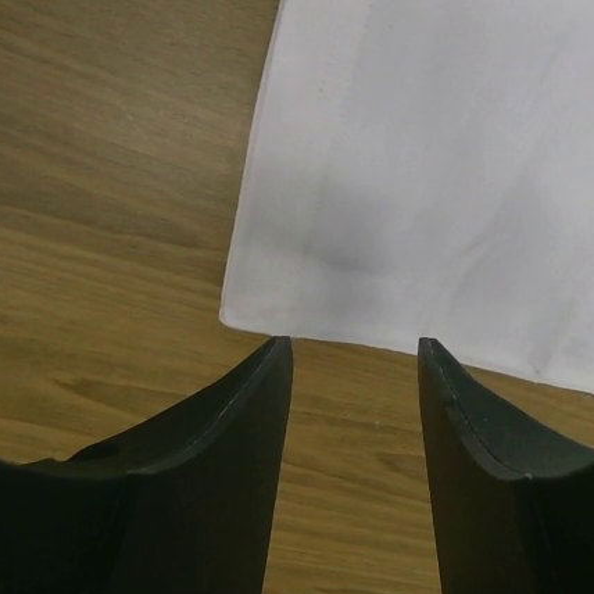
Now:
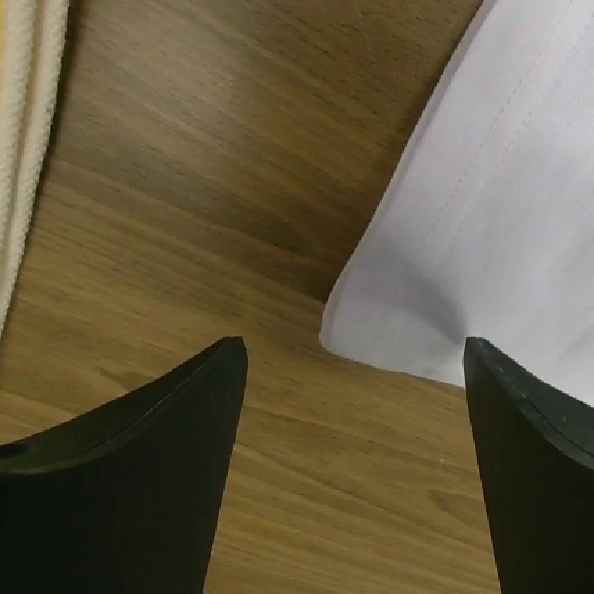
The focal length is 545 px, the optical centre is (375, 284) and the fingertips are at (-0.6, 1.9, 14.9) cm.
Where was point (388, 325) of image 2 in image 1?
[280, 297]
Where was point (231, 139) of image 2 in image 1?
[107, 157]
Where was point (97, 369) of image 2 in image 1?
[52, 381]
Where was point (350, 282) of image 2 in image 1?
[235, 264]
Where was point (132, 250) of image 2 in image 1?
[53, 268]
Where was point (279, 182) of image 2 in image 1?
[157, 187]
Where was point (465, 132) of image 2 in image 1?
[298, 112]
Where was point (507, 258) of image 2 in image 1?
[370, 218]
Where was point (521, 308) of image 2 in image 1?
[398, 263]
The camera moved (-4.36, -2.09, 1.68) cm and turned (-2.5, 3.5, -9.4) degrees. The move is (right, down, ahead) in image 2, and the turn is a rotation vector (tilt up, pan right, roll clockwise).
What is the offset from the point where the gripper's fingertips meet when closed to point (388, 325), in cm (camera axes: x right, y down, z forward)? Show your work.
Same point in image 1: (280, 297)
Lens distortion: small
Without the rotation = (280, 297) rotated by (2.5, -3.5, 9.4) degrees = (246, 255)
Parallax in x = 246 - 388 = -142 px
Pixels from centre = 246 - 375 = -129 px
Depth = (focal length · move right - pixels from centre · move ahead) / parallax = (545 · (-4.36) - (-129) · 1.68) / (-142) = (-2376.2 - (-216.72)) / (-142) = -2159.48 / (-142) = 15.2 cm
Right of the camera = (x - centre x) · depth / focal length = (388 - 375) · 15.2 / 545 = 0.4 cm
Down from the camera = (y - centre y) · depth / focal length = (325 - 284) · 15.2 / 545 = 1.1 cm
Offset = (right, down, depth) - fingertips = (0.4, 1.1, 15.2) - (-0.6, 1.9, 14.9) = (1.0, -0.8, 0.3) cm
If I closed now, would that point be between the fingertips? maybe
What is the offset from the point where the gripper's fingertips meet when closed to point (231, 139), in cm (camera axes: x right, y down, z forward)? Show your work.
Same point in image 1: (107, 157)
Lens distortion: small
Without the rotation = (107, 157) rotated by (2.5, -3.5, 9.4) degrees = (88, 80)
Parallax in x = 88 - 231 = -143 px
Pixels from centre = 88 - 375 = -287 px
Depth = (focal length · move right - pixels from centre · move ahead) / parallax = (545 · (-4.36) - (-287) · 1.68) / (-143) = (-2376.2 - (-482.16)) / (-143) = -1894.04 / (-143) = 13.2 cm
Right of the camera = (x - centre x) · depth / focal length = (231 - 375) · 13.2 / 545 = -3.5 cm
Down from the camera = (y - centre y) · depth / focal length = (139 - 284) · 13.2 / 545 = -3.5 cm
Offset = (right, down, depth) - fingertips = (-3.5, -3.5, 13.2) - (-0.6, 1.9, 14.9) = (-2.9, -5.4, -1.7) cm
If I closed now, would that point be between the fingertips? no
